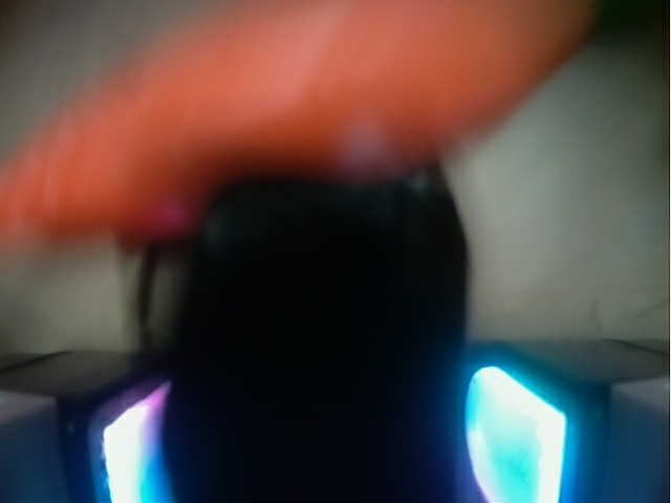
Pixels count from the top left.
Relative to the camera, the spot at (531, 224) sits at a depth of 0.074 m.
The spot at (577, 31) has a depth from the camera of 0.074 m.
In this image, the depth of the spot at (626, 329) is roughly 0.073 m.
